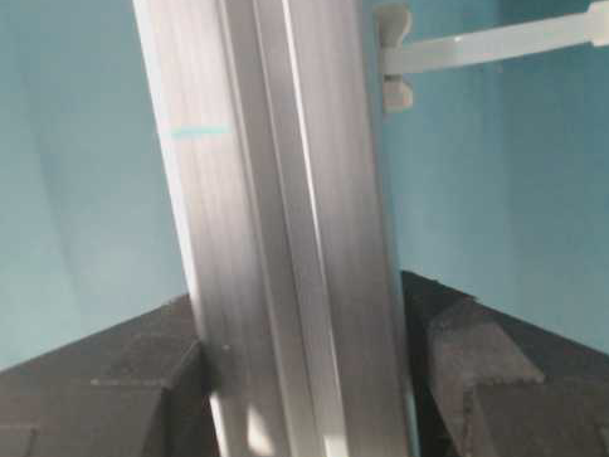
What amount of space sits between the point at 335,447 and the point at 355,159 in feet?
0.150

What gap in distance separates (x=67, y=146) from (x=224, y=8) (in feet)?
0.828

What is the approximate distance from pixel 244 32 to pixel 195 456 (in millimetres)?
61

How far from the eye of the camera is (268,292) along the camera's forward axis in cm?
12.0

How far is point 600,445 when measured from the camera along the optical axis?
77 millimetres

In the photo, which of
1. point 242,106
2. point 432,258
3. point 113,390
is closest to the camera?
point 113,390

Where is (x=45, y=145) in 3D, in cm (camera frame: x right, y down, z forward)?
(-10.9, -3.5, 34.6)

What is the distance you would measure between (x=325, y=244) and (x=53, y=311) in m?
0.283

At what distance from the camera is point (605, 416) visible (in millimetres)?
80

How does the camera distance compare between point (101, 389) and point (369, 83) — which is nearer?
point (101, 389)

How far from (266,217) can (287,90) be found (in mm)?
18

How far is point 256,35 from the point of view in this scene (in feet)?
0.369

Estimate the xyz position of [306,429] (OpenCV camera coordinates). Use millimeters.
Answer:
(0, 31, 127)

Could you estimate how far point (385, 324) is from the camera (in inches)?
4.77

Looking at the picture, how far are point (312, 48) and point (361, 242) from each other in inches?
1.11

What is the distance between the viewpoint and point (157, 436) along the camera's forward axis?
0.090 metres

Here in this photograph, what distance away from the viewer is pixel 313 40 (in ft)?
0.367

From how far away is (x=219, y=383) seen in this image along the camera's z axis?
0.123 metres

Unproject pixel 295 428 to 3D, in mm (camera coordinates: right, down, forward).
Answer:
(-1, 31, 126)

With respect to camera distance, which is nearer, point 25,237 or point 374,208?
point 374,208

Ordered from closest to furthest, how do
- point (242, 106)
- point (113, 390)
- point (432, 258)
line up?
point (113, 390), point (242, 106), point (432, 258)

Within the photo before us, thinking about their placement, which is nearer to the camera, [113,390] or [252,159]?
[113,390]

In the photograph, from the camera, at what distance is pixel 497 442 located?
0.081 metres
